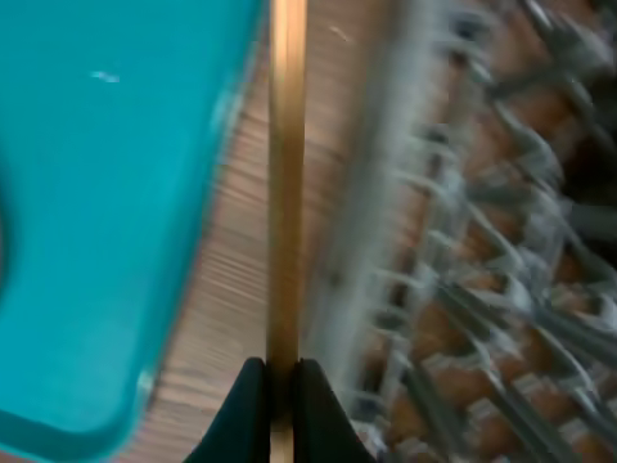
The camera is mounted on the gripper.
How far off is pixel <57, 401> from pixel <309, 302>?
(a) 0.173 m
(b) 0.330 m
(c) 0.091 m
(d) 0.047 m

(a)

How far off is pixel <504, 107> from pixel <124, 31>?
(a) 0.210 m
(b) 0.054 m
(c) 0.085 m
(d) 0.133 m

(a)

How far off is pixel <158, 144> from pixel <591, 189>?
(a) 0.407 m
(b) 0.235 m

(b)

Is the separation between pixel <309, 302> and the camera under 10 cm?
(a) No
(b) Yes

(a)

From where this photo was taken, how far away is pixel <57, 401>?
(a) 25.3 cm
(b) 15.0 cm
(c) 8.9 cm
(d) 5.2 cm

(a)

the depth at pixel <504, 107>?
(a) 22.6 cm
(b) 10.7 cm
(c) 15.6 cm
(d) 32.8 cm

(a)

